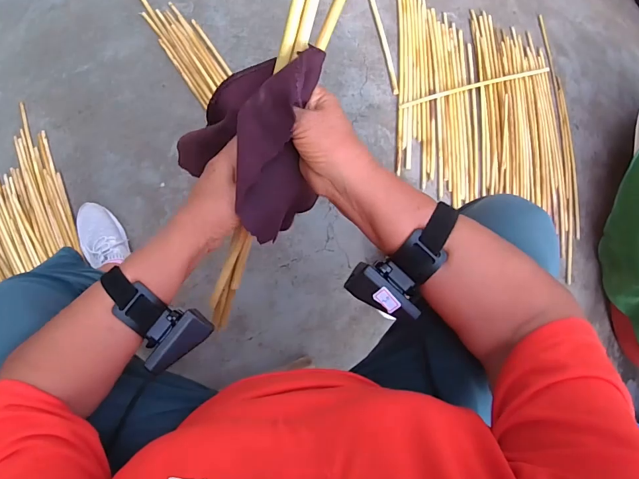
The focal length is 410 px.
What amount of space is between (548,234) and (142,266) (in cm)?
38.2

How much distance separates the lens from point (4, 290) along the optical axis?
1.055ft

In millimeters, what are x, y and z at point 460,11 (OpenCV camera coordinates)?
(416, -597, 940)

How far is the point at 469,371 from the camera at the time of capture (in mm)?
367

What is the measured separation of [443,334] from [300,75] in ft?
0.854

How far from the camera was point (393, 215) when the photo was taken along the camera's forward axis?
1.053ft

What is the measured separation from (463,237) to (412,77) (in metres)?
0.690

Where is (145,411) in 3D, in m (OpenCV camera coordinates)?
(-0.162, 0.175, 0.350)

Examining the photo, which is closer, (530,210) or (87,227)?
(530,210)

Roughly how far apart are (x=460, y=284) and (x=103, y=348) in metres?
0.292

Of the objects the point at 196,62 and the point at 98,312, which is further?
the point at 196,62

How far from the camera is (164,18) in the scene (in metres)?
0.821

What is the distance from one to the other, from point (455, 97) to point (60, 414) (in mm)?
959

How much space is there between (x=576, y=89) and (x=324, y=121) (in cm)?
106.3

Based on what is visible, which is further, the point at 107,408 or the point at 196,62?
the point at 196,62

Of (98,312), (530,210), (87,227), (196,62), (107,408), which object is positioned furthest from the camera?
(196,62)

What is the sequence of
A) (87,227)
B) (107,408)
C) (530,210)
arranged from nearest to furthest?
1. (107,408)
2. (530,210)
3. (87,227)

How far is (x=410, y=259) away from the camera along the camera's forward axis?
326mm

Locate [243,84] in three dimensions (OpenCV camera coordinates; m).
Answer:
(-0.064, -0.139, 0.340)

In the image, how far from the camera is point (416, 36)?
0.903m

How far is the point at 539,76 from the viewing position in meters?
0.945

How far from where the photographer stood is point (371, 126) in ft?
2.818

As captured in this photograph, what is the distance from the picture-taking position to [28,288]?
33.5 centimetres
